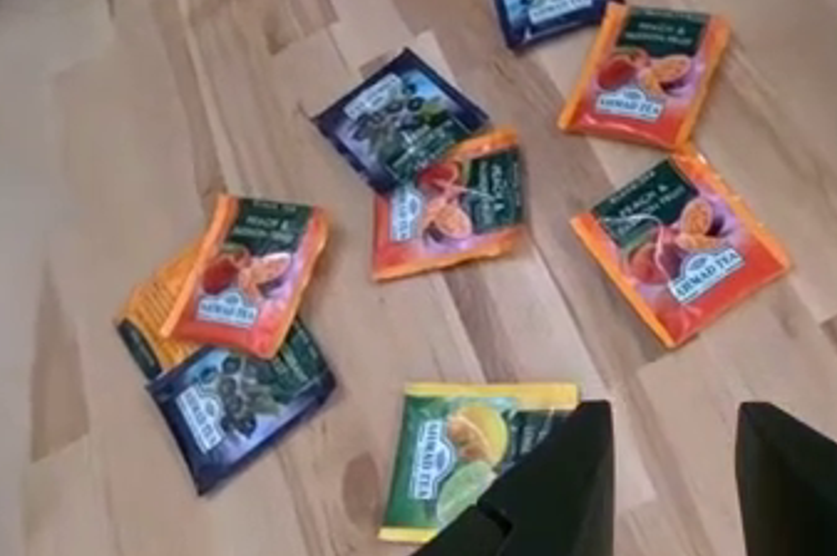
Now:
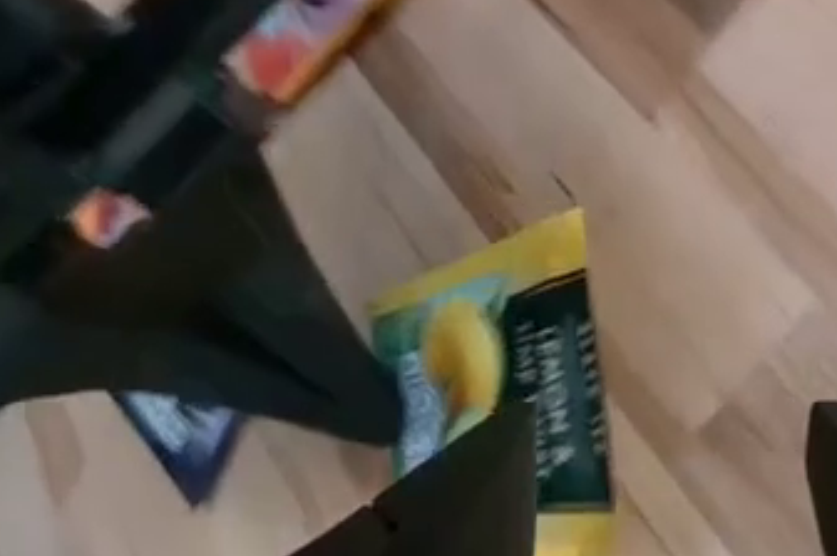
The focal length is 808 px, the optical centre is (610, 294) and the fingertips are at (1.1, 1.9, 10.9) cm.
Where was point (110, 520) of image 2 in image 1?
[95, 483]
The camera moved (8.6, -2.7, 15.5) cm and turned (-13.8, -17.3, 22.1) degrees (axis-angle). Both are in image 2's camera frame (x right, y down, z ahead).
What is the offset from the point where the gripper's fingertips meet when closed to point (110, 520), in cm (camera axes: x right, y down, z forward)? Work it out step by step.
Match in image 1: (95, 483)
Lens distortion: small
With the camera's turn undone = (95, 483) rotated by (13.8, 17.3, -22.1) degrees = (455, 387)
Shift in x = 455 - 110 = 345 px
Pixels from centre = 455 - 610 = -155 px
Depth = (focal length × move right - pixels from centre × move ahead) / shift = (808 × 8.6 - (-155) × 15.5) / 345 = (6948.8 - (-2402.5)) / 345 = 9351.3 / 345 = 27.1 cm
Right of the camera ≈ -17.0 cm
Down from the camera ≈ 7.7 cm
From the fingertips = (right, down, depth) - fingertips = (-17.0, 7.7, 27.1) - (1.1, 1.9, 10.9) = (-18.1, 5.8, 16.2) cm
Would the fingertips close on that exact spot? no
